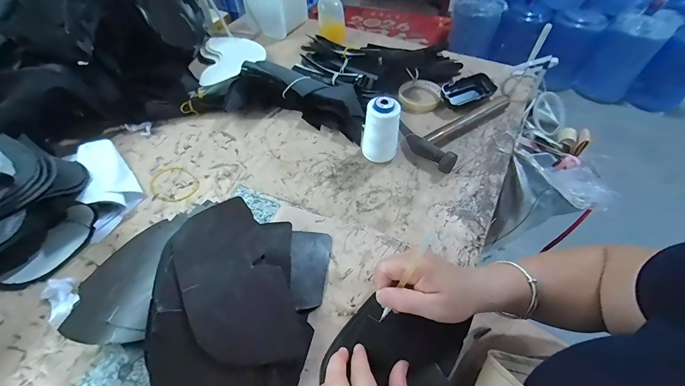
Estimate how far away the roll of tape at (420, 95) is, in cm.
59.9
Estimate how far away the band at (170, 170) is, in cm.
49.5
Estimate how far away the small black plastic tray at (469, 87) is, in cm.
59.2
